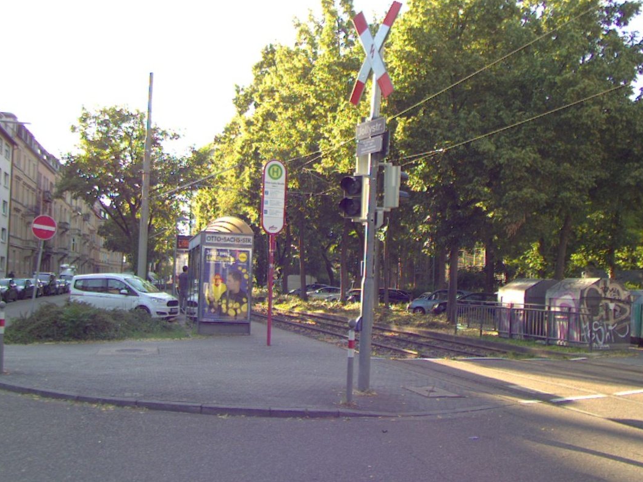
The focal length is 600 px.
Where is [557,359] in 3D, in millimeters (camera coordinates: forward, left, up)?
(13403, -5011, -2455)

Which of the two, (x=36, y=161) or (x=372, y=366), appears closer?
(x=372, y=366)

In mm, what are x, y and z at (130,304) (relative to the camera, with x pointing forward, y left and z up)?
(18429, 6068, -1936)

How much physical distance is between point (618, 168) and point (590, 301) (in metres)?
8.25

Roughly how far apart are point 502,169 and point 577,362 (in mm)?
8810

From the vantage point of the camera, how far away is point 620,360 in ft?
44.8

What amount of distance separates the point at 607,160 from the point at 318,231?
4672 cm

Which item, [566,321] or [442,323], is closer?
[566,321]

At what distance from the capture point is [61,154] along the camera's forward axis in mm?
34730

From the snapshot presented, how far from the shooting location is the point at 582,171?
21.8 m

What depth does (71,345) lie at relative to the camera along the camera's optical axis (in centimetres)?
1161

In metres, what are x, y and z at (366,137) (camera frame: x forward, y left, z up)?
(8.29, -0.57, 1.32)

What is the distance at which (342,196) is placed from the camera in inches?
315

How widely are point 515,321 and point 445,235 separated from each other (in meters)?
6.38

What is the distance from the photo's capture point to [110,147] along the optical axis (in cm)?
3725

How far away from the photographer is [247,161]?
4099 cm

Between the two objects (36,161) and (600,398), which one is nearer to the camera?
(600,398)

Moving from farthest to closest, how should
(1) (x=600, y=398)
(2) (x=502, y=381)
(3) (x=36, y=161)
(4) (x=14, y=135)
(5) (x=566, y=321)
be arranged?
1. (3) (x=36, y=161)
2. (4) (x=14, y=135)
3. (5) (x=566, y=321)
4. (2) (x=502, y=381)
5. (1) (x=600, y=398)

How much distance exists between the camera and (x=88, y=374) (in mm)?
8046

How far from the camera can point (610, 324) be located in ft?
54.3

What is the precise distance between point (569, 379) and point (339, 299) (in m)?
25.5

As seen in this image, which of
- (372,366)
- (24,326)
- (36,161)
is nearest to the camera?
(372,366)

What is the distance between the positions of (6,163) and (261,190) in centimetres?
5621
